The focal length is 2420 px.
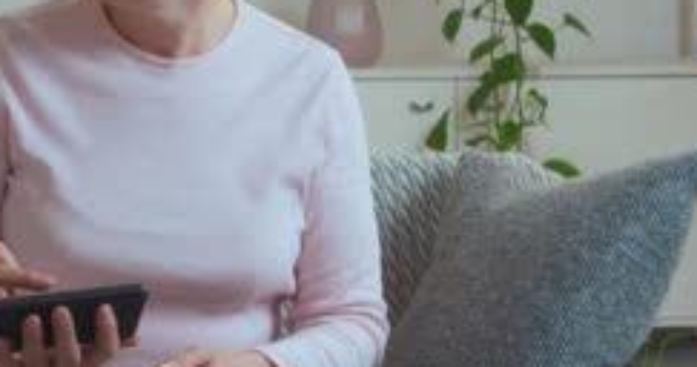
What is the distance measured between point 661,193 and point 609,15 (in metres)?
3.22

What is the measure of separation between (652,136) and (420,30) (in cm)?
64

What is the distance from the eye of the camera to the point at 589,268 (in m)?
2.40

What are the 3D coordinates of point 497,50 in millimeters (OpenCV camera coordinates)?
(329, -295, 5378)

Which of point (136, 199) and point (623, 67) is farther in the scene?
point (623, 67)

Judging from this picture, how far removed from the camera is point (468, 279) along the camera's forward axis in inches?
97.0

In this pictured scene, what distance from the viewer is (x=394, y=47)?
18.1 feet

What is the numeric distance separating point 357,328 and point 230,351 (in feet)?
0.50

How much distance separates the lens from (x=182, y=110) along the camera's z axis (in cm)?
244

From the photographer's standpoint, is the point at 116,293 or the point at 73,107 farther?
the point at 73,107

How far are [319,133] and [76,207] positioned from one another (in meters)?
0.27

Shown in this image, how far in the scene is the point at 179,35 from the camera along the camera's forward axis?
8.09ft

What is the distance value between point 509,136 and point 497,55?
1.31 feet

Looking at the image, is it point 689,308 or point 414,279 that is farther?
point 689,308

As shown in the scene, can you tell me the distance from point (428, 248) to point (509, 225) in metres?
0.24

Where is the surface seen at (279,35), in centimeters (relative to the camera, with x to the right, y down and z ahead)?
(-7, -16, 255)

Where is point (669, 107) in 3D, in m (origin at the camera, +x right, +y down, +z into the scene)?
(0.67, -0.16, 5.15)

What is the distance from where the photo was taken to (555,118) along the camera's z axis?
512 cm

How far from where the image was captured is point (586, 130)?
16.8ft

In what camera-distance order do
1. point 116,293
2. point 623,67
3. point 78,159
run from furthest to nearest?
point 623,67 → point 78,159 → point 116,293

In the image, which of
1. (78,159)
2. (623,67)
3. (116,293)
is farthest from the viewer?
(623,67)

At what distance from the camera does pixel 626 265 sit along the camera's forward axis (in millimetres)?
2418

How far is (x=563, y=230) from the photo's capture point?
2.41 m
